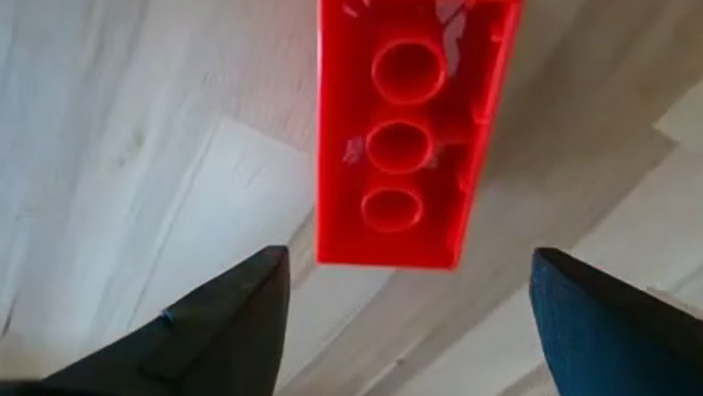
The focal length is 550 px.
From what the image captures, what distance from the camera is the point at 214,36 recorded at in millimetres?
117

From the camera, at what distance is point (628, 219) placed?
0.483ft

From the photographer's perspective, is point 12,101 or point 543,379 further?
point 543,379

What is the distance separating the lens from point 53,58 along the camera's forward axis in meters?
0.121

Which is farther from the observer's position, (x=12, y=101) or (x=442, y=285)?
(x=442, y=285)

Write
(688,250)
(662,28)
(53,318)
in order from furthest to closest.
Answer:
1. (53,318)
2. (688,250)
3. (662,28)

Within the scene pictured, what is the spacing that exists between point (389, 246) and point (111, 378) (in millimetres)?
72

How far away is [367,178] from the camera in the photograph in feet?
0.373

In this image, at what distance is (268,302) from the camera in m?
0.087

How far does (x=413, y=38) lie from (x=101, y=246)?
0.375ft

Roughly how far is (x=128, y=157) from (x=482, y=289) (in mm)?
106

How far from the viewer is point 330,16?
0.090 m

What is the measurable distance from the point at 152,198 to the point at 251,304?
0.259 feet

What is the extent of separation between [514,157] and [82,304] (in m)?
0.139

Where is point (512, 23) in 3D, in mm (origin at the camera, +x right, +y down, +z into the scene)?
(27, -29, 89)

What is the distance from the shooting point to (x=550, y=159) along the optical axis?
135 millimetres

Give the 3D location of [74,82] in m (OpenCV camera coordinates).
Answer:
(-0.062, -0.026, 0.125)

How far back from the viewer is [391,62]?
0.319 ft

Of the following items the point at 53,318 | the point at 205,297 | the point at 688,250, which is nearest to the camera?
the point at 205,297

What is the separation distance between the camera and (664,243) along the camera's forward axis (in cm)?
15.3

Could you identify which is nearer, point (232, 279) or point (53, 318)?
point (232, 279)

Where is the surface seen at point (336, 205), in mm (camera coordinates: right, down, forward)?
(-3, 2, 117)

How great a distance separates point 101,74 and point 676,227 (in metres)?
0.151
